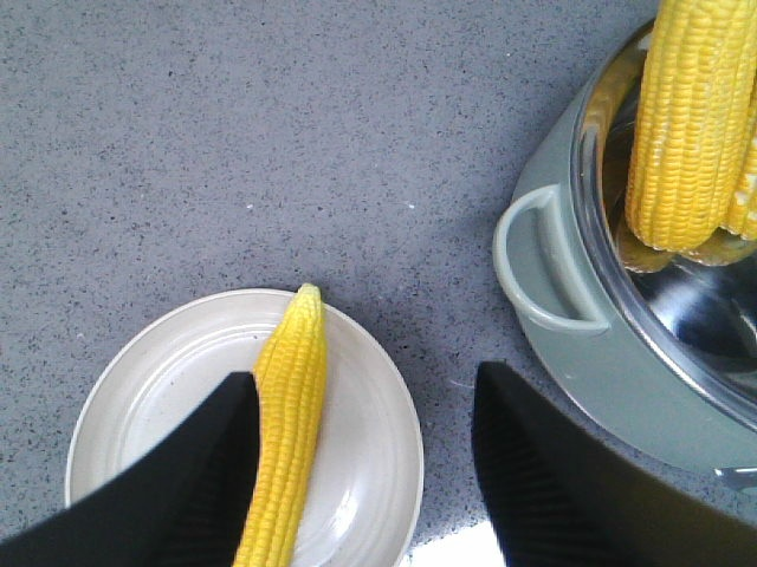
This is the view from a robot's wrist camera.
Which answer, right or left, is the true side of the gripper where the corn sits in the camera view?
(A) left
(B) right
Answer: B
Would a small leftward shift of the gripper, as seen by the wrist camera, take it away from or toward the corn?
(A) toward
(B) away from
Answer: B
